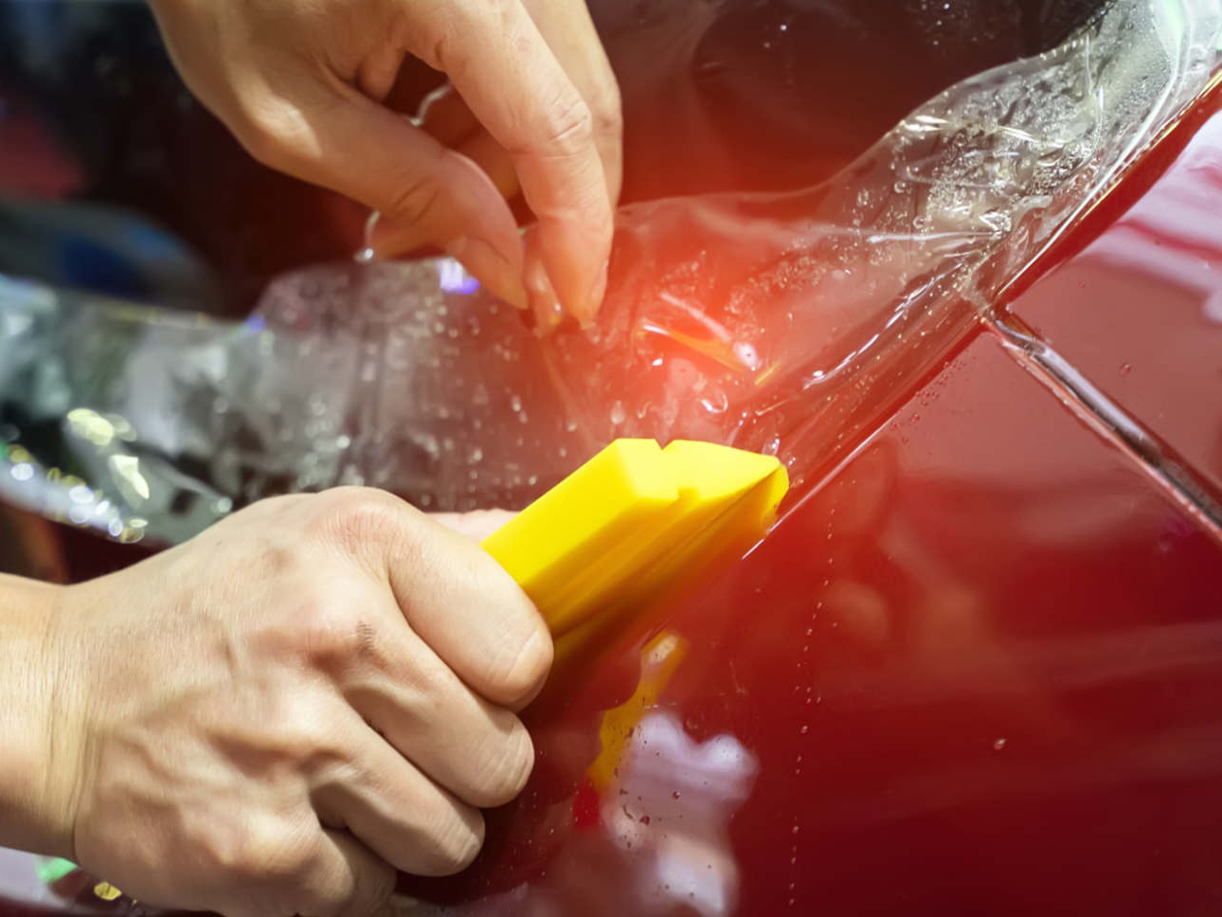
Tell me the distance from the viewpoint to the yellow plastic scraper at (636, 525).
roughly 26.7 in
